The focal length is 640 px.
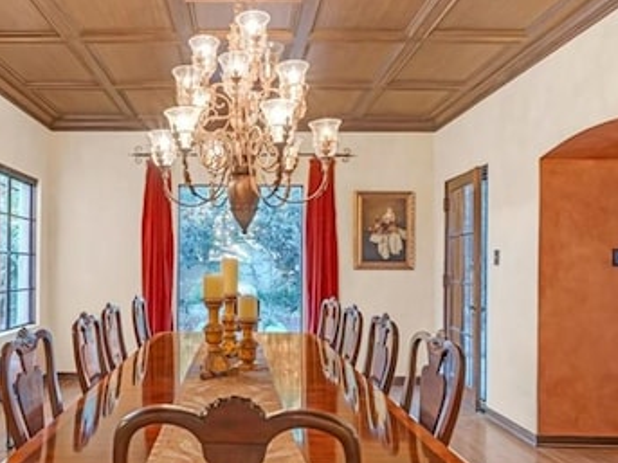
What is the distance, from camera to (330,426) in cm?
112

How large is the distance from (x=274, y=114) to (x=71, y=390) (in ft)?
13.0

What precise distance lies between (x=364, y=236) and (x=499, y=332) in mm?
1892

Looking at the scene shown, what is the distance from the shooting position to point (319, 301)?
6.49 m

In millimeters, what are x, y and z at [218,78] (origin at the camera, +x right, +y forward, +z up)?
(-692, 4813, 1150)

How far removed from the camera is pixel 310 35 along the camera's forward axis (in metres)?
4.14

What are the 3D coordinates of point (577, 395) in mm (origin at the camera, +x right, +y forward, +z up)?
(1825, 4603, -1139)

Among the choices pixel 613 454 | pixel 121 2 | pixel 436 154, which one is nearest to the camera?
pixel 121 2

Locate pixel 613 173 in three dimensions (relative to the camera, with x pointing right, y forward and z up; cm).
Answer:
(207, 472, 39)

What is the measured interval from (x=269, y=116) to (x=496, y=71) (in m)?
2.67

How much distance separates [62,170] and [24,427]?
4921mm

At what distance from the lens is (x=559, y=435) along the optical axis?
456 cm

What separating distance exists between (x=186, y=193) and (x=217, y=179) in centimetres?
273

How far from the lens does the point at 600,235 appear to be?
4.68 m

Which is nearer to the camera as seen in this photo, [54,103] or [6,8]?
[6,8]

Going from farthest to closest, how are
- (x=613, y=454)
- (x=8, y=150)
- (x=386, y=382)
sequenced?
(x=8, y=150), (x=613, y=454), (x=386, y=382)

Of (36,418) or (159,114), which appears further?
(159,114)

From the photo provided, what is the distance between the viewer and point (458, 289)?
6.23 meters

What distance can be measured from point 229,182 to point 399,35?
5.71 feet

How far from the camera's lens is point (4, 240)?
17.6 feet

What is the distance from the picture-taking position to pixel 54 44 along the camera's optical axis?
13.5ft

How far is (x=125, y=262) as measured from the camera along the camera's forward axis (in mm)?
6383
